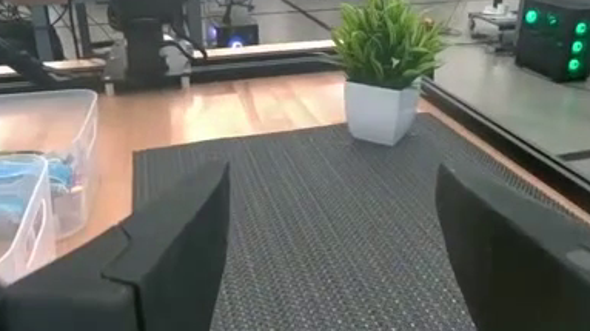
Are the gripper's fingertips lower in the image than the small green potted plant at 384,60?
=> yes
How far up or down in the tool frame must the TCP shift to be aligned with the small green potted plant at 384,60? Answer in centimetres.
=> down 8.0
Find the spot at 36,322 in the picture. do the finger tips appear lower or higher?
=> higher
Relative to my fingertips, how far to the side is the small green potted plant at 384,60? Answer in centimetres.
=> right 8.0
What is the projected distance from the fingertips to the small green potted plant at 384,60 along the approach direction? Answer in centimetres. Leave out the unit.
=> 40.0
